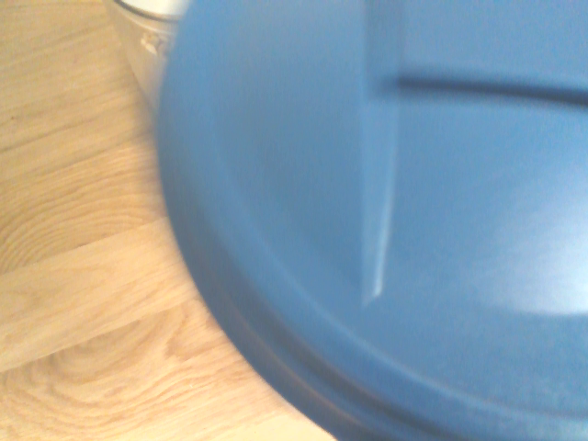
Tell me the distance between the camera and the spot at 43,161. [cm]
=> around 33.5 cm
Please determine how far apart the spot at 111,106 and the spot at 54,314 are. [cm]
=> around 13.2 cm
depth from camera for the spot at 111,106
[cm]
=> around 35.1 cm
